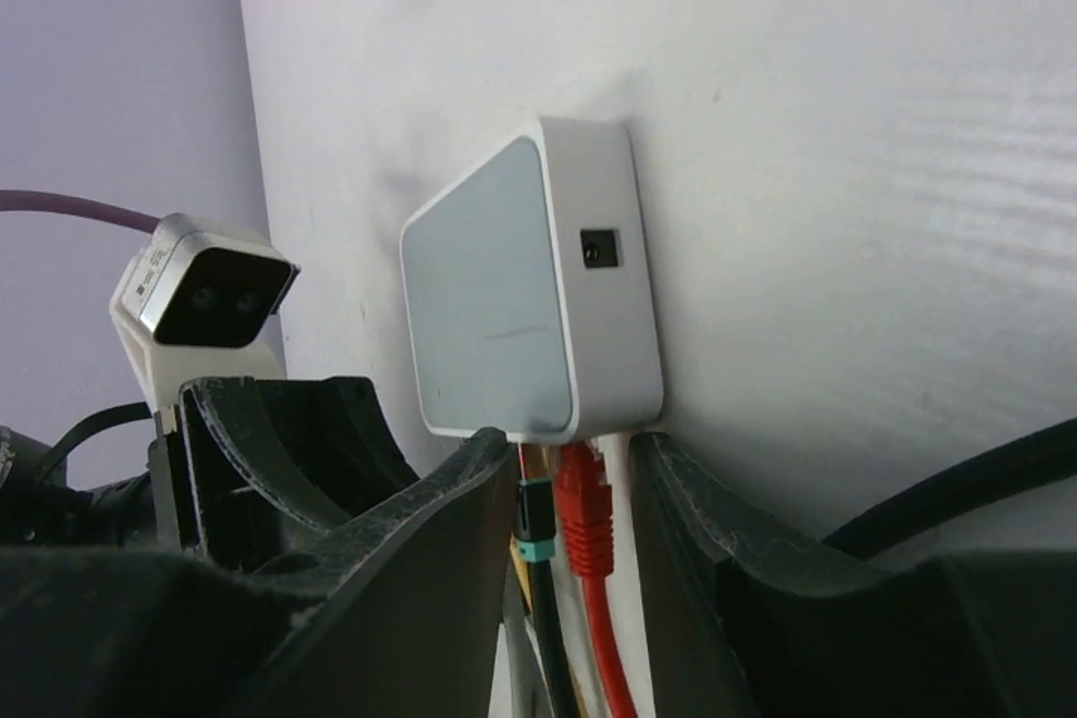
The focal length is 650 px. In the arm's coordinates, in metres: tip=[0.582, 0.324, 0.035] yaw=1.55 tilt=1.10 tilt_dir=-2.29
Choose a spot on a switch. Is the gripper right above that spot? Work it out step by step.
Switch: at (533, 286)
Where the gripper would land: (572, 437)
Gap right in the image: about -0.005 m
Gap up in the image: about 0.035 m
Image right, in the arm's axes = (cos(yaw), sin(yaw)) = (cos(1.55), sin(1.55)) = (0.021, 1.000)
Image up, in the arm's axes = (-sin(yaw), cos(yaw)) = (-1.000, 0.021)
Move = gap right * image right + gap up * image up = -0.005 * (0.021, 1.000) + 0.035 * (-1.000, 0.021) = (-0.035, -0.004) m
New position = tip + move = (0.582, 0.324) + (-0.035, -0.004) = (0.547, 0.320) m
Distance to move = sqrt((-0.035)^2 + (-0.004)^2) = 0.035 m
Lined up (within 0.02 m)? 0.035 >= 0.02, so no
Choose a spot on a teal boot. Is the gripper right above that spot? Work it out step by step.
Teal boot: at (537, 516)
Where the gripper would land: (572, 437)
Gap right in the image: about -0.017 m
Gap up in the image: about -0.027 m
Image right, in the arm's axes = (cos(yaw), sin(yaw)) = (cos(1.55), sin(1.55)) = (0.021, 1.000)
Image up, in the arm's axes = (-sin(yaw), cos(yaw)) = (-1.000, 0.021)
Move = gap right * image right + gap up * image up = -0.017 * (0.021, 1.000) + (-0.027) * (-1.000, 0.021) = (0.027, -0.018) m
New position = tip + move = (0.582, 0.324) + (0.027, -0.018) = (0.609, 0.306) m
Distance to move = sqrt(0.027^2 + (-0.018)^2) = 0.032 m
Lined up (within 0.02 m)? 0.032 >= 0.02, so no
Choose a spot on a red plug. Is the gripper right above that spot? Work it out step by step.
Red plug: at (585, 501)
Where the gripper would land: (572, 437)
Gap right in the image: about 0.004 m
Gap up in the image: about -0.014 m
Image right, in the arm's axes = (cos(yaw), sin(yaw)) = (cos(1.55), sin(1.55)) = (0.021, 1.000)
Image up, in the arm's axes = (-sin(yaw), cos(yaw)) = (-1.000, 0.021)
Move = gap right * image right + gap up * image up = 0.004 * (0.021, 1.000) + (-0.014) * (-1.000, 0.021) = (0.014, 0.004) m
New position = tip + move = (0.582, 0.324) + (0.014, 0.004) = (0.596, 0.328) m
Distance to move = sqrt(0.014^2 + 0.004^2) = 0.015 m
Lined up (within 0.02 m)? 0.015 < 0.02, so yes
